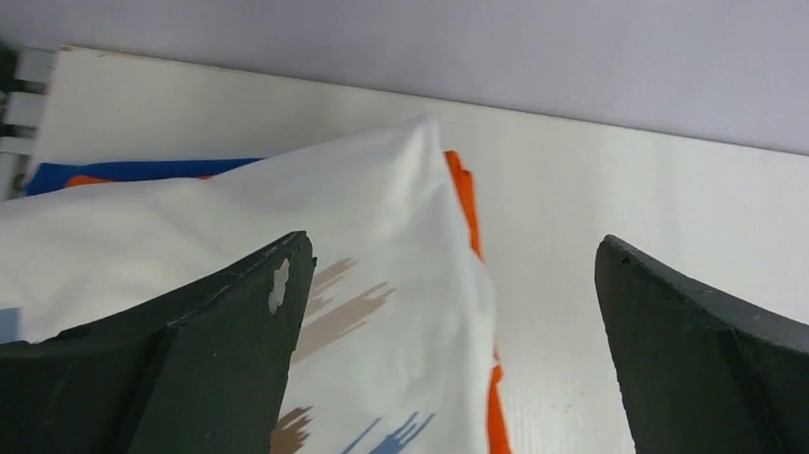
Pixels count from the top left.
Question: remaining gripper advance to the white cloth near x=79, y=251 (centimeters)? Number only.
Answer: 2.4

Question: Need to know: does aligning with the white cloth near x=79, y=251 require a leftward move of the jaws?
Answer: Yes

